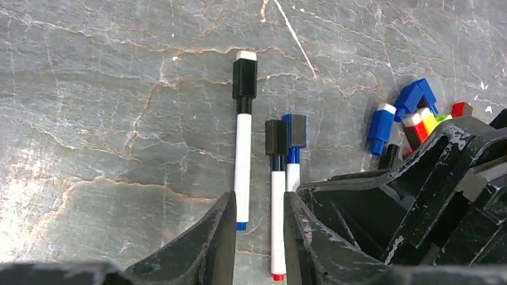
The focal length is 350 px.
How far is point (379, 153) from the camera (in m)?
0.263
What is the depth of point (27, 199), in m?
0.172
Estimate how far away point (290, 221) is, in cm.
11.1
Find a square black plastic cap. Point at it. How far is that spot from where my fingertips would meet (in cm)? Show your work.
Where the fingertips would meet: at (259, 200), depth ≈ 14.9 cm
Square black plastic cap: at (275, 129), depth ≈ 22.4 cm
Forward = object depth - fingertip depth = 22.4 - 14.9 = 7.5 cm
Right of the fingertips ≈ 0.9 cm
Down from the fingertips ≈ -3.6 cm
Distance = √(forward² + right² + down²) = √(7.5² + 0.9² + (-3.6)²) = 8.4 cm
